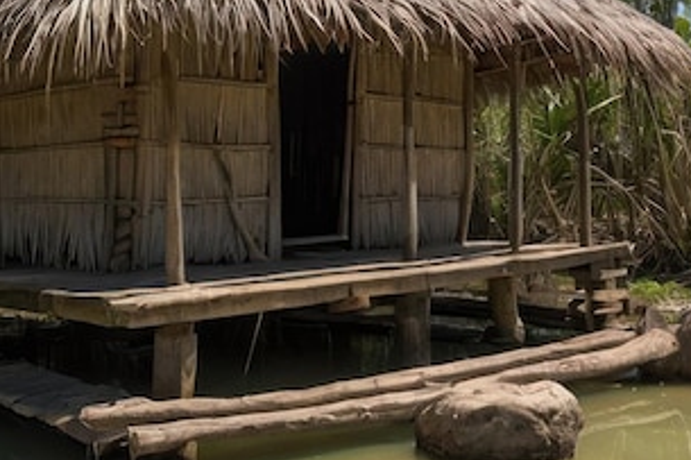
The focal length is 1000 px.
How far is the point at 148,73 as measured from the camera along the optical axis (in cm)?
701

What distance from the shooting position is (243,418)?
18.8 ft

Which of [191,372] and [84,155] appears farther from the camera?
[84,155]

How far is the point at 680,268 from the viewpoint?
14.1 m

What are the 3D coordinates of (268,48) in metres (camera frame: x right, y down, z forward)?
(-0.59, -1.39, 7.58)

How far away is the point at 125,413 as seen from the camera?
17.7 feet

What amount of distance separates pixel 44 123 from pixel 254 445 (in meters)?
3.21

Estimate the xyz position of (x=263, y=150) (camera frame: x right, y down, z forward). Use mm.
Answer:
(-633, -617, 7730)

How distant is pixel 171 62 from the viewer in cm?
603

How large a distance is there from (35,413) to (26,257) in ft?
8.62

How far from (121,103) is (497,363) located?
10.6ft

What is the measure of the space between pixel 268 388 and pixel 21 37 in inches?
128

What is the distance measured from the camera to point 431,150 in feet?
30.3

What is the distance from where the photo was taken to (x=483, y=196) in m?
14.5

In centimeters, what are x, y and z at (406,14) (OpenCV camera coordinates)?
(41, -143, 660)

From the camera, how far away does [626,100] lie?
14.0 m

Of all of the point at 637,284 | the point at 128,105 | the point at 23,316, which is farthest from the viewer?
the point at 637,284

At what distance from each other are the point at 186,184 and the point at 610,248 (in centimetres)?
420

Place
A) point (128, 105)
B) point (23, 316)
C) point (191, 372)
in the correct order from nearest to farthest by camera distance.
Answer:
1. point (191, 372)
2. point (128, 105)
3. point (23, 316)

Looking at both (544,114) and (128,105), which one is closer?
(128,105)

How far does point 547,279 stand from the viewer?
41.3 ft

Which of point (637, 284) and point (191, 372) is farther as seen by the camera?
point (637, 284)

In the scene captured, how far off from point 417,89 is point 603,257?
90.3 inches
